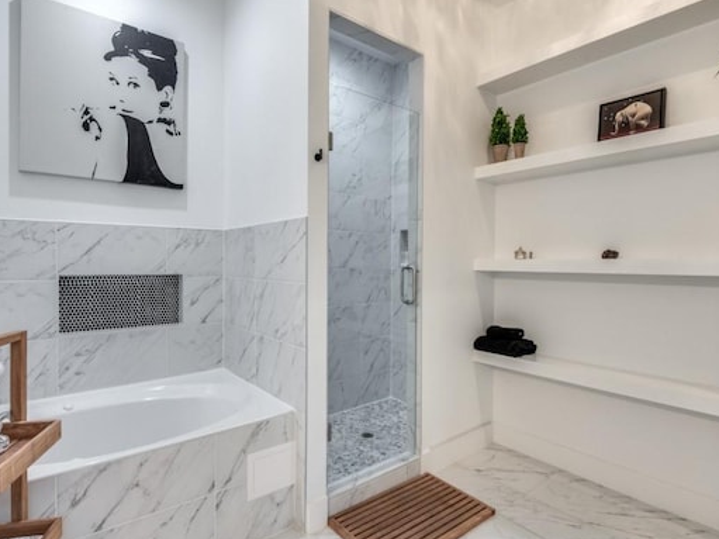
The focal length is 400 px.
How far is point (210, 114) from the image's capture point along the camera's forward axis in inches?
95.6

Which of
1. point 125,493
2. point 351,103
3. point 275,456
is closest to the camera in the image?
point 125,493

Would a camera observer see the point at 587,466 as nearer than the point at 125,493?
No

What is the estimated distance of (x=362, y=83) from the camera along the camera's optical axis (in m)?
2.25

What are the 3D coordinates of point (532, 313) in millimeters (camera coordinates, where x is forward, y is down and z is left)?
(2449, 264, -1037)

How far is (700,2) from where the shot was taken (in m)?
1.69

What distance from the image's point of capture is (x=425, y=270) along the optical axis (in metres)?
2.24

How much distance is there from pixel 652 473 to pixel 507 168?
171cm

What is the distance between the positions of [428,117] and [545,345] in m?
1.48

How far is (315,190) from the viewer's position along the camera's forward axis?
1791 mm

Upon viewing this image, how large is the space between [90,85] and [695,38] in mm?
2886

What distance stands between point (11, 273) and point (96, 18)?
1353mm

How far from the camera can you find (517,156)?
2.41m

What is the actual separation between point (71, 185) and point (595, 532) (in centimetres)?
296

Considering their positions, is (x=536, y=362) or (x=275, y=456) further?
(x=536, y=362)

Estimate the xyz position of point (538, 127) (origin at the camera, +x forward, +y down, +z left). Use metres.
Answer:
(2.41, -0.84, -1.05)

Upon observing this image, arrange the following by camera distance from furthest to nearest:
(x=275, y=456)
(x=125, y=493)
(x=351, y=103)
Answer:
(x=351, y=103) > (x=275, y=456) > (x=125, y=493)

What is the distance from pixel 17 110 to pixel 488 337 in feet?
8.98

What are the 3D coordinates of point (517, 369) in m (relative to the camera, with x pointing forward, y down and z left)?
(2.29, 0.57, -0.89)

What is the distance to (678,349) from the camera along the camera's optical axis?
1.92 m

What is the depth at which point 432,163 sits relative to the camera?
2.27m

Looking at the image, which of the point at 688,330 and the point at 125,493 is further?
the point at 688,330

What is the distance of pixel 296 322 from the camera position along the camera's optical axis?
1830 mm
